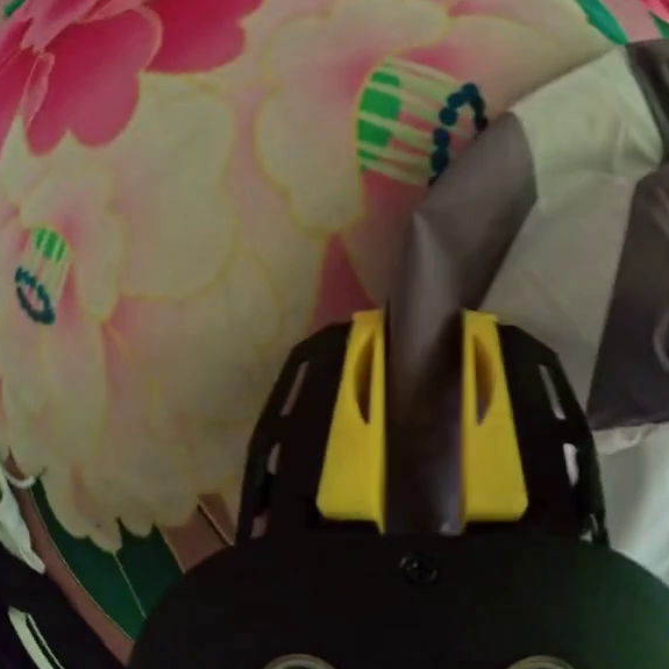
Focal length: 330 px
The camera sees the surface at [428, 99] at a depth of 18 centimetres.
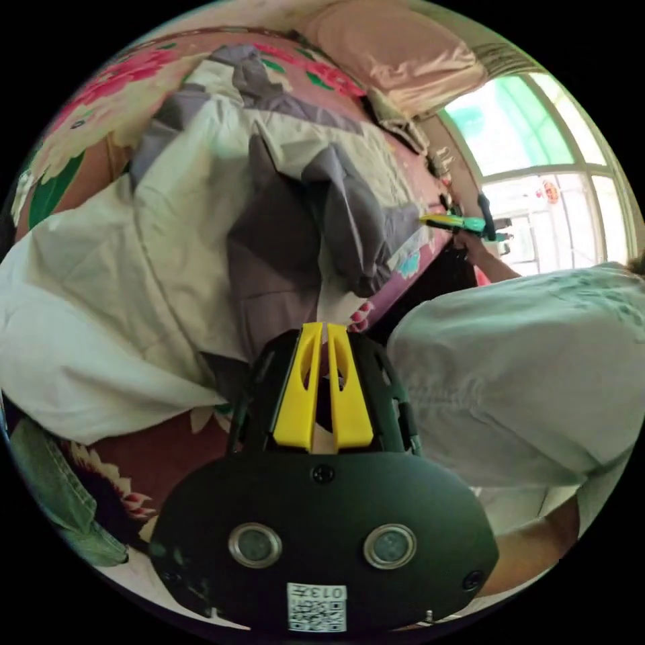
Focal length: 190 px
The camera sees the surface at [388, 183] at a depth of 43 centimetres.
